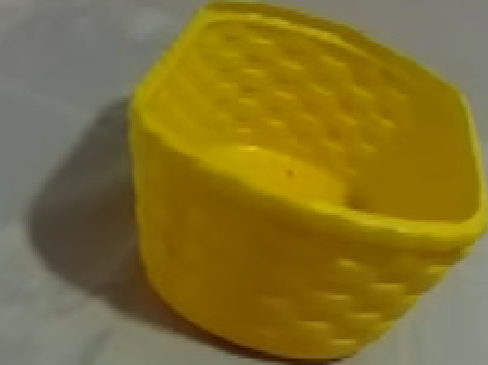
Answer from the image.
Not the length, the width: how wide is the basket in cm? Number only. 17.0
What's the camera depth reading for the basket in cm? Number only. 53.5
